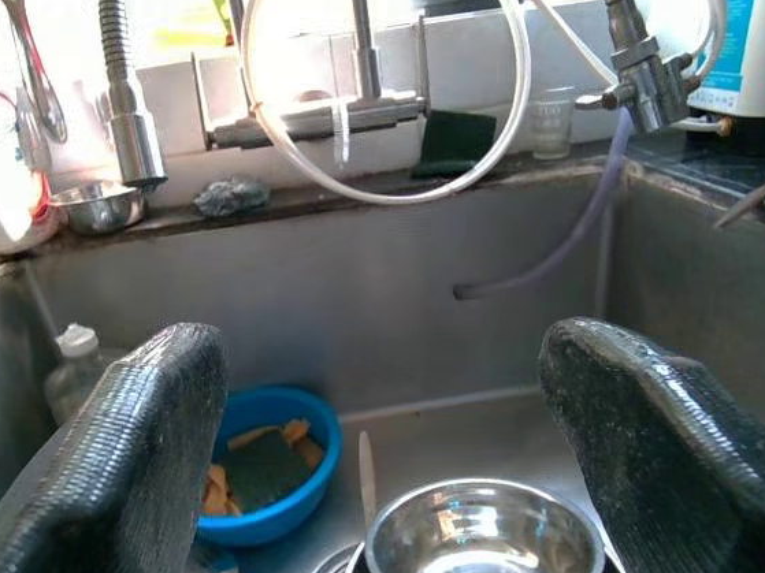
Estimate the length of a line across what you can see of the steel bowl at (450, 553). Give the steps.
Real size ≈ 14.6 cm
Edges: (366, 553), (604, 553)
Apparent size = 604 - 366 = 238 px
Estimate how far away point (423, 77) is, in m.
0.46
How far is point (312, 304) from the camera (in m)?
0.50
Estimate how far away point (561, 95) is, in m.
0.47
